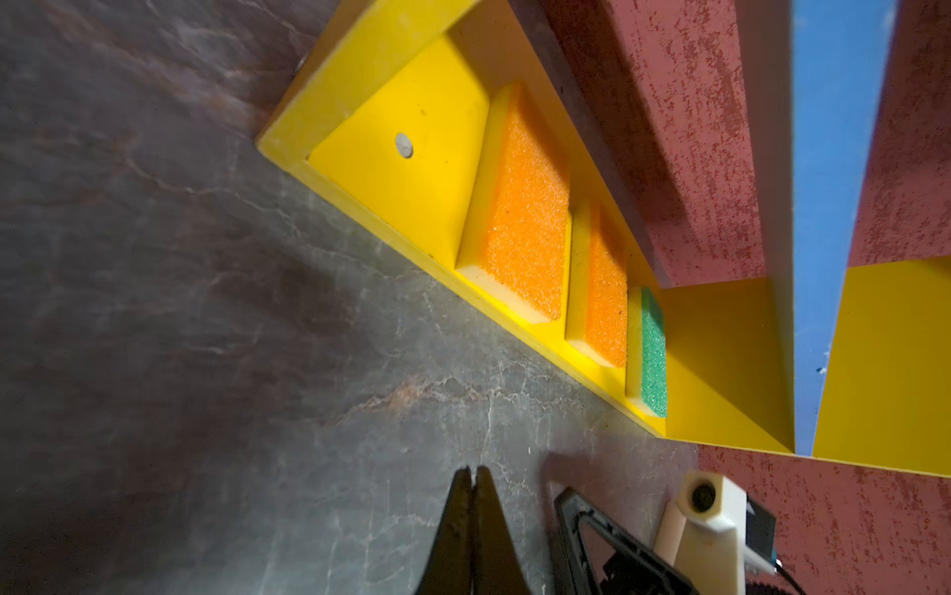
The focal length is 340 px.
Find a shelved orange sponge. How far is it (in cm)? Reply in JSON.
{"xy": [510, 259], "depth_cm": 16.5}
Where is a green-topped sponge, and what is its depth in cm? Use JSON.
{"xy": [645, 317], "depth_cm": 34.8}
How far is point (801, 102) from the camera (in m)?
0.065
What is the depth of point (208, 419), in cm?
9.5
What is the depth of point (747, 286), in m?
0.430
